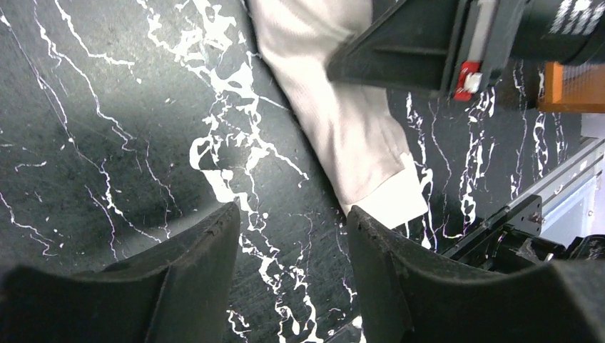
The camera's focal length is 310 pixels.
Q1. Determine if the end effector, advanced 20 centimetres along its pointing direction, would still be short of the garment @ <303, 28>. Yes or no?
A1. No.

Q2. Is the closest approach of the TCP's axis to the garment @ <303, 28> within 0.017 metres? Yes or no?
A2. No.

